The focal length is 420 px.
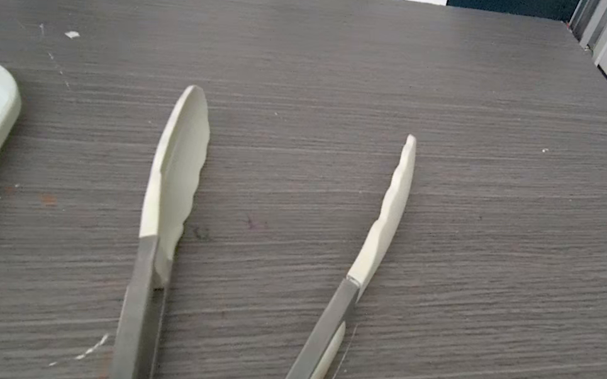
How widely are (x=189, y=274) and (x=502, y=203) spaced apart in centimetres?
16.6

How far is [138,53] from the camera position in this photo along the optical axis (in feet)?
0.983

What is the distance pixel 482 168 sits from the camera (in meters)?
0.245

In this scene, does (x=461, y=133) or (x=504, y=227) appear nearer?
(x=504, y=227)

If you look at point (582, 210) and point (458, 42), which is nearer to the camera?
point (582, 210)

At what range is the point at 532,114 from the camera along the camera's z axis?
0.288 m

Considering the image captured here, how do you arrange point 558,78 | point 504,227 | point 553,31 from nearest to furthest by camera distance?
point 504,227, point 558,78, point 553,31

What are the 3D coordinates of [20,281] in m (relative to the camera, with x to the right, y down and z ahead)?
(-0.108, 0.035, 0.183)

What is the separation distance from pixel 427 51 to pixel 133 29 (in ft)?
0.678

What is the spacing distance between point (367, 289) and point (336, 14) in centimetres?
24.6

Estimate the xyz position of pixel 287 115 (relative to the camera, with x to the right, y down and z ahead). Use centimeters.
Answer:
(-0.7, -4.0, 26.7)

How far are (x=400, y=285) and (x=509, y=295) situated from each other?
0.176ft

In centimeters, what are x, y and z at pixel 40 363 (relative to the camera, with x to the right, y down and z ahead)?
(-9.0, 5.9, 16.0)

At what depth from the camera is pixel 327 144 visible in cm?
25.1

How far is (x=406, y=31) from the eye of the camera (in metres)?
0.355

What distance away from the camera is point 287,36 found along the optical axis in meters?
0.331

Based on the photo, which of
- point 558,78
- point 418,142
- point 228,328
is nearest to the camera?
point 228,328

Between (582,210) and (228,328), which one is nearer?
(228,328)

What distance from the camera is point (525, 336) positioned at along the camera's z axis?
6.65 inches

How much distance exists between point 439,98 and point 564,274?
14.4 centimetres

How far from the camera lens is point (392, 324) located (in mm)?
172

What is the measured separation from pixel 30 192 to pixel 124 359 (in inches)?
4.16

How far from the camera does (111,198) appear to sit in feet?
0.704
